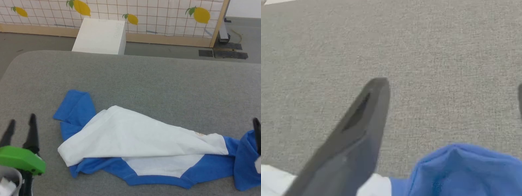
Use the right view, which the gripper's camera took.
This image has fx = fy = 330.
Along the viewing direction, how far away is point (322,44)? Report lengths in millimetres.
359 mm
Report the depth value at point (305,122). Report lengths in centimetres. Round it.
29 cm
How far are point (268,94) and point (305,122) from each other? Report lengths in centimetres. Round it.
6 cm
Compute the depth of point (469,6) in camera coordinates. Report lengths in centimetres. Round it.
33 cm
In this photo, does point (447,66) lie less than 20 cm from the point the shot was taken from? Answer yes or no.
no
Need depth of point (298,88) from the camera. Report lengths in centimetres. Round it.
32 cm
